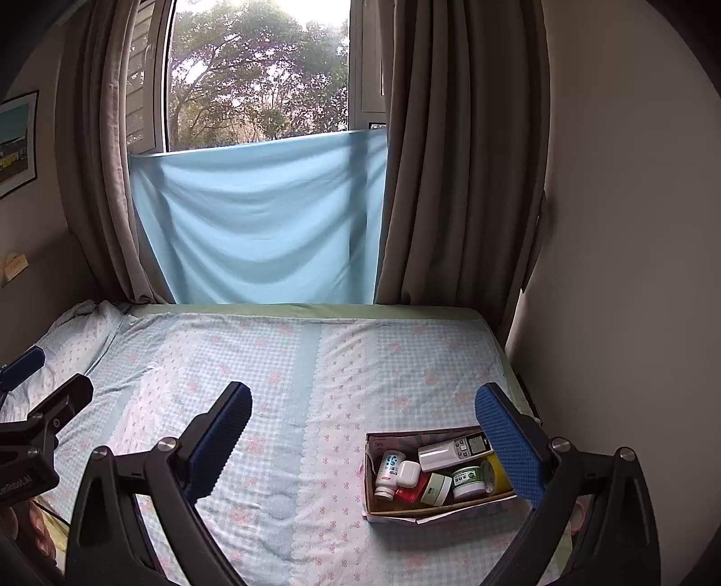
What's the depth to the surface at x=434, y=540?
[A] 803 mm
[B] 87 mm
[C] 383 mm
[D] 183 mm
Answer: C
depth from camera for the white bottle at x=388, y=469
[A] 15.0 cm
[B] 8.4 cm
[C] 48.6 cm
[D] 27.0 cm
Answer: C
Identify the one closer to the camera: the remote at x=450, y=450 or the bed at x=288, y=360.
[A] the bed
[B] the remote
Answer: B
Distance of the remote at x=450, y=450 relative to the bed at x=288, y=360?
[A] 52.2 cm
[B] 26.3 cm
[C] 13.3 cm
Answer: A
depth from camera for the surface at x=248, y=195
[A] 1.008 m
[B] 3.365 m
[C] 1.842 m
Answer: A
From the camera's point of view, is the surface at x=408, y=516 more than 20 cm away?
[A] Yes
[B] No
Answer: A
